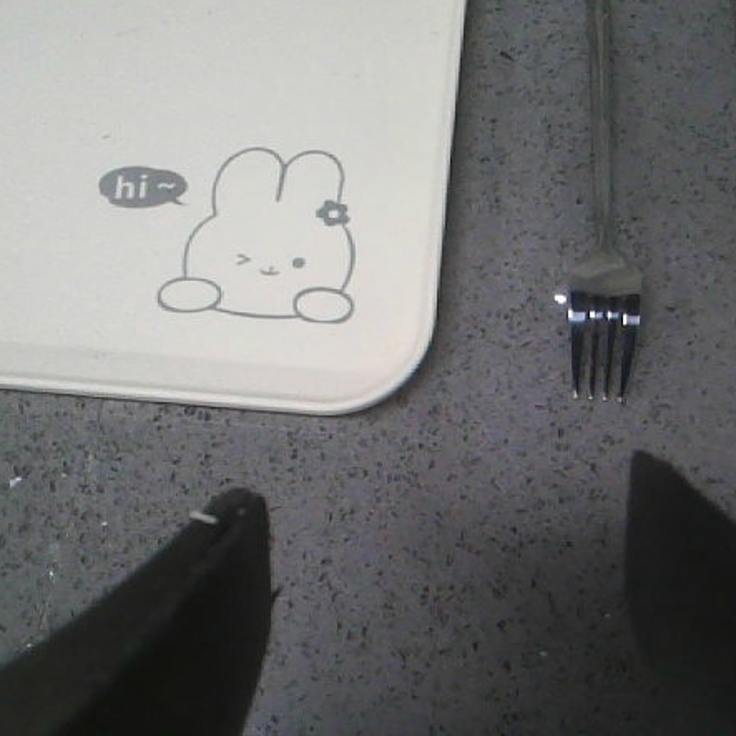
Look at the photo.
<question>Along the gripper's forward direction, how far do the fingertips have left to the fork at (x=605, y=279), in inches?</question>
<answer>approx. 6.8in</answer>
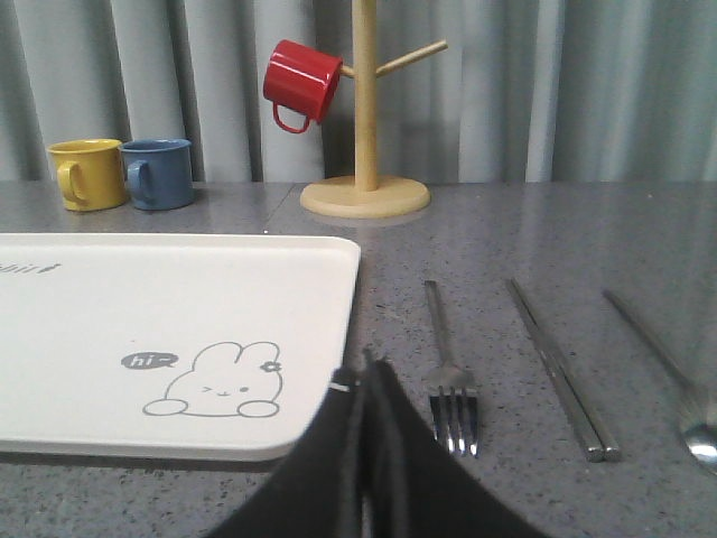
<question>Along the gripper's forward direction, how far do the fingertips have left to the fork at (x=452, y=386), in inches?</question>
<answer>approx. 5.6in</answer>
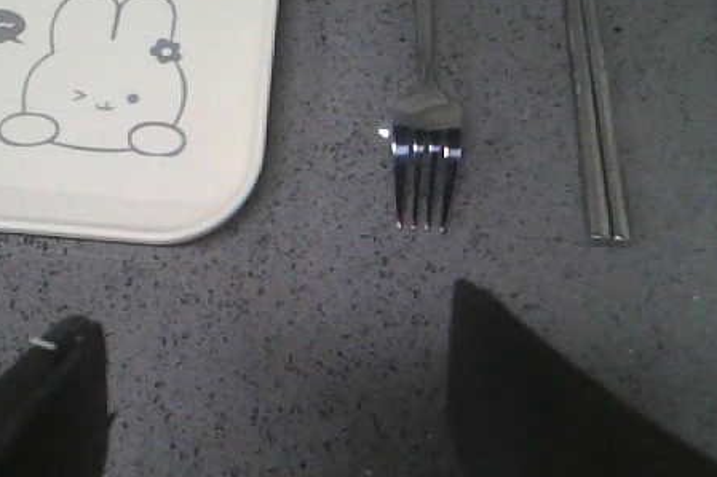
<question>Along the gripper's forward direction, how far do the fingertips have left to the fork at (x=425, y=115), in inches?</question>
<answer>approx. 6.8in</answer>
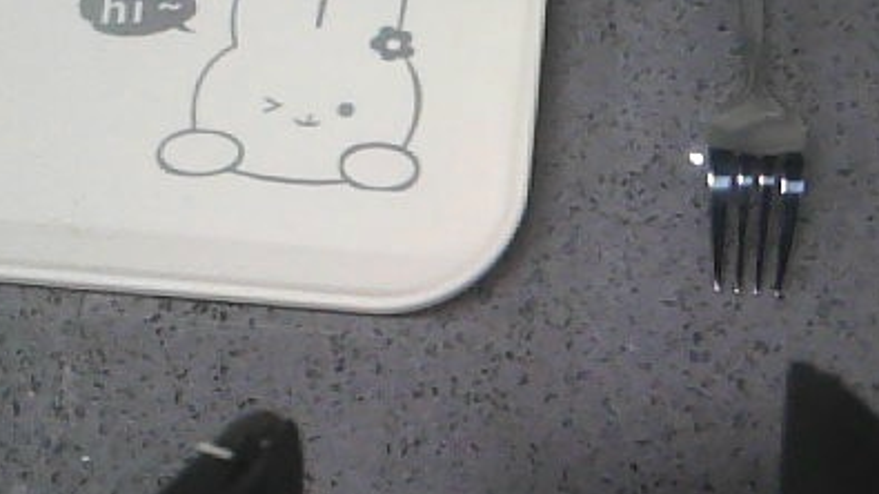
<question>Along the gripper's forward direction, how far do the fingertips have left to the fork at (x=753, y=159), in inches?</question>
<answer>approx. 6.5in</answer>
